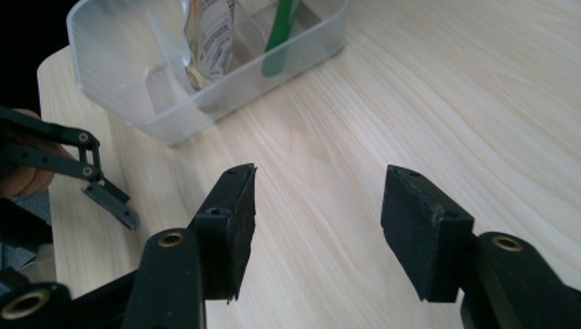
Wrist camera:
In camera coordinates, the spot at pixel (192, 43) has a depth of 26.2cm.
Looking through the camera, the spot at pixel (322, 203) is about 23.9cm away.
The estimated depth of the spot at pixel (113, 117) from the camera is 34.0cm.
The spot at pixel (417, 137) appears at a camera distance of 24.5cm.
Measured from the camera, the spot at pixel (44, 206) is 112.4cm away.
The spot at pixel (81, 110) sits 35.8cm from the camera.
